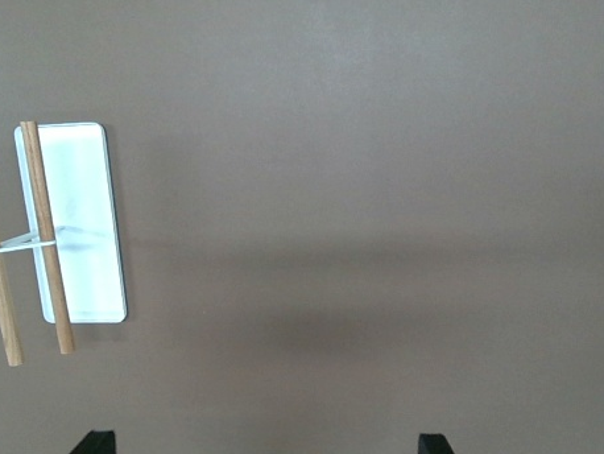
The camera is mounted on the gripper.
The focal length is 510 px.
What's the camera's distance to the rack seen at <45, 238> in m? Estimated at 0.512 m.
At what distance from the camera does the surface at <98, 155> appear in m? Somewhere near 0.595 m.
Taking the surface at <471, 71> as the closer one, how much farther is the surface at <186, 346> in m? Roughly 0.086 m.
